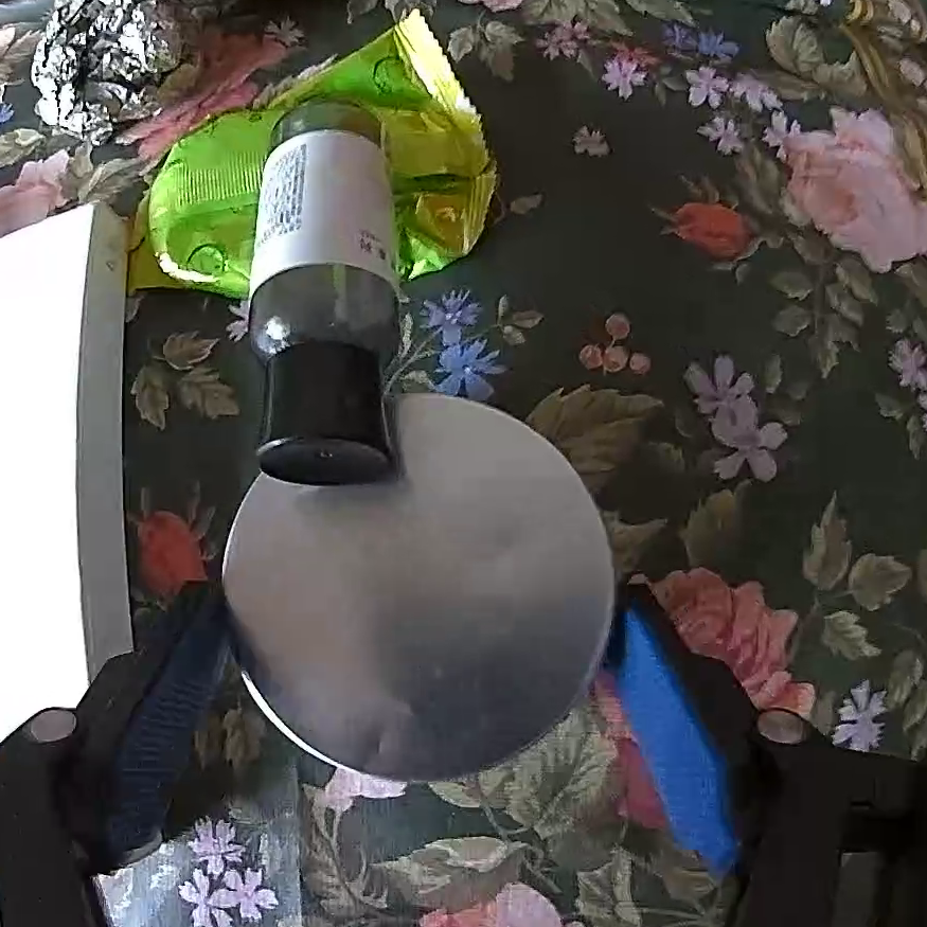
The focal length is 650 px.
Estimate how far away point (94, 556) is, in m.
0.123
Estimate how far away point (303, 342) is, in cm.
10.3
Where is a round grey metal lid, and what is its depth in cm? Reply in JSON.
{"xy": [425, 622], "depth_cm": 10.3}
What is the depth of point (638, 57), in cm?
16.2
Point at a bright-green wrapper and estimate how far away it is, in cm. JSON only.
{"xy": [195, 226], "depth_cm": 14.3}
